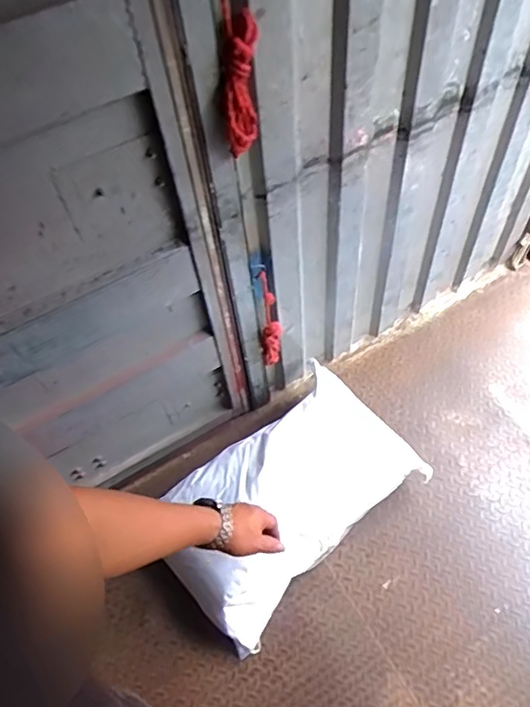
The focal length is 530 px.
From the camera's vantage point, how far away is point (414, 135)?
113.8cm

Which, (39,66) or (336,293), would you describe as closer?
(39,66)

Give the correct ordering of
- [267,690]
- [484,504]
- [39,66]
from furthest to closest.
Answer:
1. [484,504]
2. [267,690]
3. [39,66]

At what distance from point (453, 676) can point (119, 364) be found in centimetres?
108.5

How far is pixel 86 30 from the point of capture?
64.4 cm

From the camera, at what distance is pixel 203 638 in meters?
1.330

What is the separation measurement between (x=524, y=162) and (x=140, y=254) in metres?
1.099

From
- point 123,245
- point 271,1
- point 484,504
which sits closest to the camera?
point 271,1

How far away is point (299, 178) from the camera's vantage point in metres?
1.073

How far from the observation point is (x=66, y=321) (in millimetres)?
1031

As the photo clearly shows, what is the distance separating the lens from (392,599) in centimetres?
136.1

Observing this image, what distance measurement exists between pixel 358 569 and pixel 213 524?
88.1 centimetres

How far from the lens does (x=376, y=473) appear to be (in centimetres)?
139.3

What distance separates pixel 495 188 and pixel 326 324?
602 millimetres

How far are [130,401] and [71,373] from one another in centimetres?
21.1

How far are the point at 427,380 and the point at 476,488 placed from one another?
14.12 inches

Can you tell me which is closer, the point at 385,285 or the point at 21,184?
the point at 21,184

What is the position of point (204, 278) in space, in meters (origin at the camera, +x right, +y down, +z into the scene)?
(-0.129, -0.159, 1.127)

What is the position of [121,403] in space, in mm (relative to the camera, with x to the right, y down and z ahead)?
(-355, 125, 1306)

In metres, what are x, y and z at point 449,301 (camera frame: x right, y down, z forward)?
(0.632, -0.179, 1.813)

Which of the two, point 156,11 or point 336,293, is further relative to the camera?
point 336,293

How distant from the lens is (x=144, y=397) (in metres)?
1.350

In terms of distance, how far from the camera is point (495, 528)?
1.435 meters
